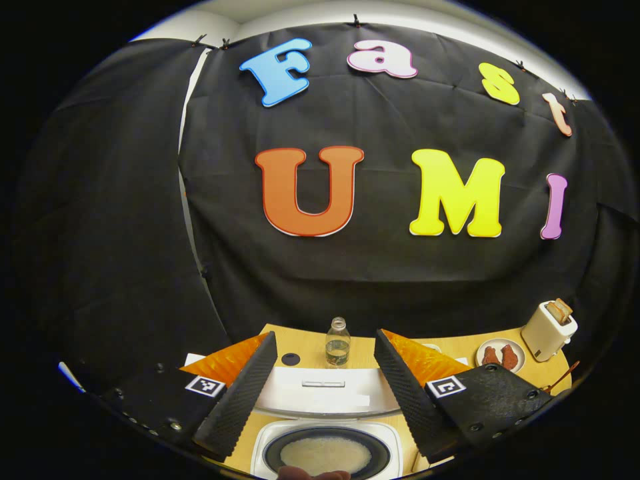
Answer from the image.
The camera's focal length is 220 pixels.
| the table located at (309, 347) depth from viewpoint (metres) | 0.550 |
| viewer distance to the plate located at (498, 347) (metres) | 0.395 |
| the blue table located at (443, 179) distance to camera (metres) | Not found |
